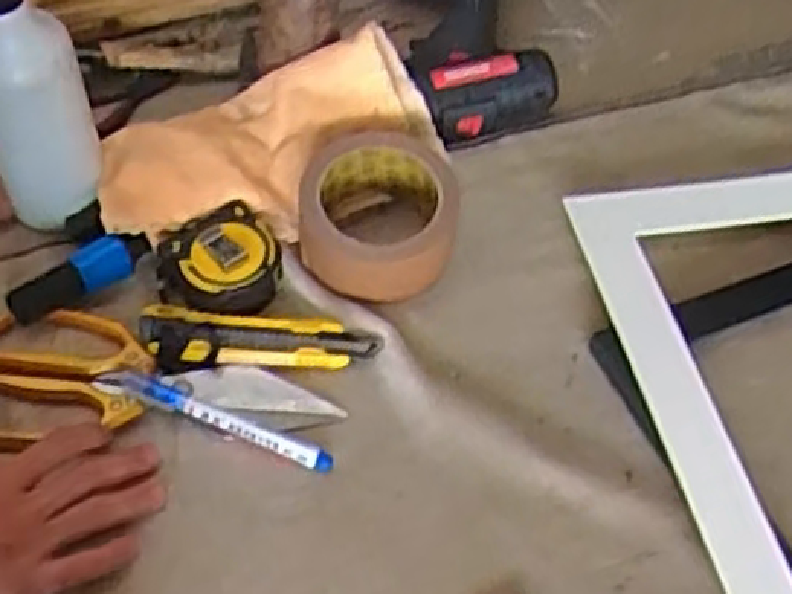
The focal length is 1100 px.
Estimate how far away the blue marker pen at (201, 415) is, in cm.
63.5
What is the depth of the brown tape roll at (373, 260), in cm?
71.7
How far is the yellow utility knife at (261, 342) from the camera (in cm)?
67.1
